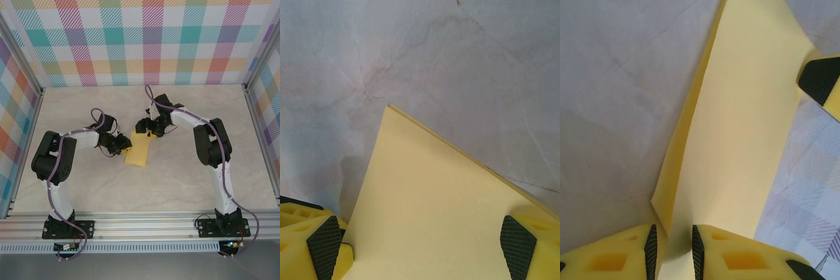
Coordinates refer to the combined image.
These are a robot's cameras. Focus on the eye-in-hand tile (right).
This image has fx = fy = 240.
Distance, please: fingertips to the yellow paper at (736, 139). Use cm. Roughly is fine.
roughly 5 centimeters
